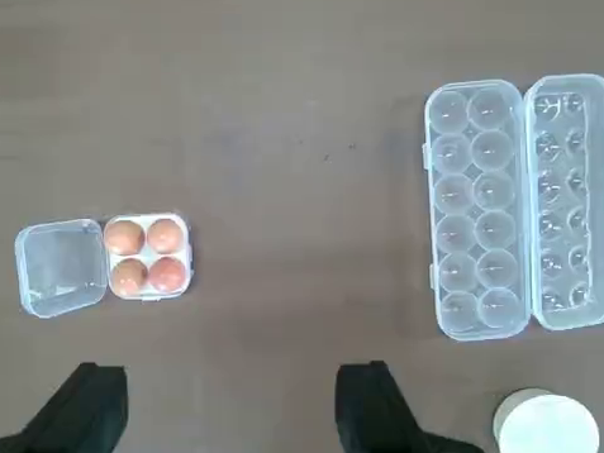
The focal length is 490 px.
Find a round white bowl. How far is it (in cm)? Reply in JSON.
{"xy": [543, 432], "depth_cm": 59.8}
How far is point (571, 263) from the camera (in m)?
0.596
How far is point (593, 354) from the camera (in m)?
0.618
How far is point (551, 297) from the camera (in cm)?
59.7
